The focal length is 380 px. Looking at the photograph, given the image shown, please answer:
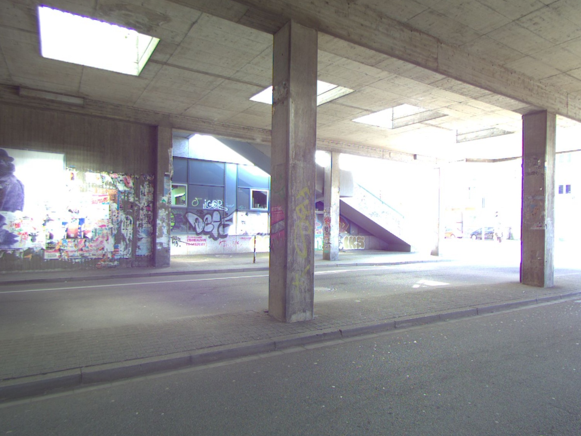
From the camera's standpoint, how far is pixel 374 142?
16803 millimetres

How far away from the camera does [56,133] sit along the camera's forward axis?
10884 millimetres

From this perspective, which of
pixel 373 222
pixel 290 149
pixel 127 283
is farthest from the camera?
pixel 373 222

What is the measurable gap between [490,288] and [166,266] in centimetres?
904

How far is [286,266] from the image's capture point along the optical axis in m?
5.22

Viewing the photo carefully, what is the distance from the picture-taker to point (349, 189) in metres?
17.3

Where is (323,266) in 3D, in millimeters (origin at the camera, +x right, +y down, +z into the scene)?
(1149, 1636, 13276)

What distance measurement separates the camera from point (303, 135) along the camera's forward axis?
5.37 m

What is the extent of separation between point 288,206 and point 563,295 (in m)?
6.73

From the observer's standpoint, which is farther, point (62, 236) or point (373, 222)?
point (373, 222)

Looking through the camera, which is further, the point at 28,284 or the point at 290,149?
the point at 28,284

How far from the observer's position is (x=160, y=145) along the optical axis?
12229 millimetres

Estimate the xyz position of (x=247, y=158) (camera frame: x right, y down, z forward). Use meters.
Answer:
(-1.84, -2.47, 16.23)

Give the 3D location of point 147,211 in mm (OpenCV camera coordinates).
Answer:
(-4660, -196, 12220)

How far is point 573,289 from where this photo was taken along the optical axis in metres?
8.56

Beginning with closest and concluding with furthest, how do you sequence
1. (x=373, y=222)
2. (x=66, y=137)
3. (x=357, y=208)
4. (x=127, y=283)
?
1. (x=127, y=283)
2. (x=66, y=137)
3. (x=357, y=208)
4. (x=373, y=222)

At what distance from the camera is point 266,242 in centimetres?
553

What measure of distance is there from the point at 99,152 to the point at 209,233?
645 cm

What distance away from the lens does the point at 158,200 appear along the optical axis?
12.2 metres

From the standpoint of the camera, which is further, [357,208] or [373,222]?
[373,222]

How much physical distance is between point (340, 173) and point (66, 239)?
1096cm

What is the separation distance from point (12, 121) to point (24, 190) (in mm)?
1828

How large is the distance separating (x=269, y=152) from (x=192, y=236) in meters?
11.8
